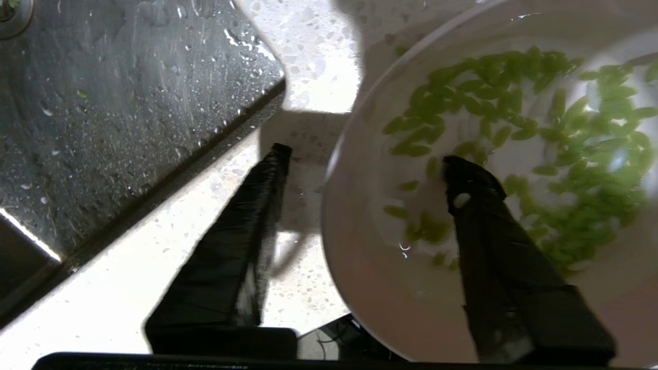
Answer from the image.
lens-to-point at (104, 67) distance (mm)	366
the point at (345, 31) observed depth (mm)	111
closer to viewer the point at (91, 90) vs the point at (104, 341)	point at (104, 341)
